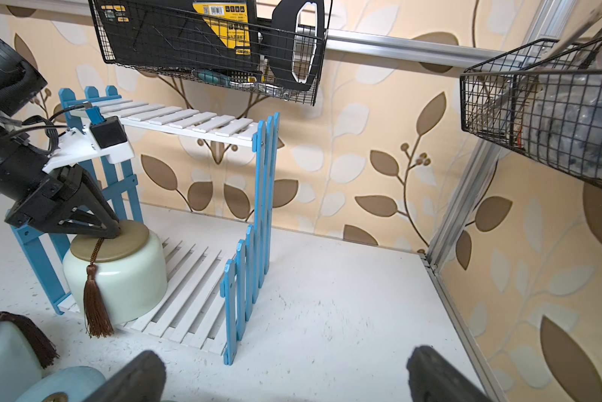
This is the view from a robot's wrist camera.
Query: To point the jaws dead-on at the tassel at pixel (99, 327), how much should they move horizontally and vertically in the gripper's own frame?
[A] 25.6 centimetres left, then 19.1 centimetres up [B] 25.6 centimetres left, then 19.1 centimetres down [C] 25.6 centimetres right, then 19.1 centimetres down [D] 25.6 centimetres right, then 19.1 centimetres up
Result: B
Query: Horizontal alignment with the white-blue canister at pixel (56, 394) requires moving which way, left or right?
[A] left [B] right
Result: A
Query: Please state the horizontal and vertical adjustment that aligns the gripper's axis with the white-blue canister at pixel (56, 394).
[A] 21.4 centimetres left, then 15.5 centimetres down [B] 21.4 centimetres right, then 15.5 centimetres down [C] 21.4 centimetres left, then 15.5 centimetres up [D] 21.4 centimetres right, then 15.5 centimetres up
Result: A
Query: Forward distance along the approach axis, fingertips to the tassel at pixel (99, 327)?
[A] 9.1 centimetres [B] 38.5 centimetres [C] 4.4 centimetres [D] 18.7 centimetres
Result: D
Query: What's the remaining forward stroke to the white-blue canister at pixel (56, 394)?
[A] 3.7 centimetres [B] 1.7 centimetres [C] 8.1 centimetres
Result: C
